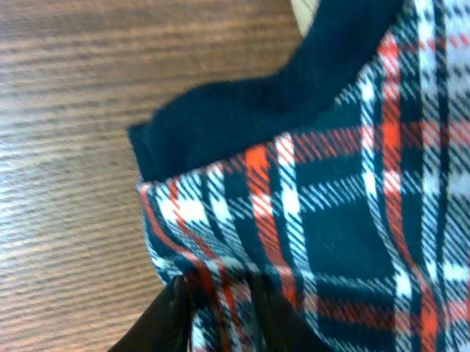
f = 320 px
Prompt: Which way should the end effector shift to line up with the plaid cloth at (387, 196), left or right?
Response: right

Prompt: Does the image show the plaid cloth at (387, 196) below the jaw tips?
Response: no

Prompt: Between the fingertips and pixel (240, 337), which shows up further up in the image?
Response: the fingertips

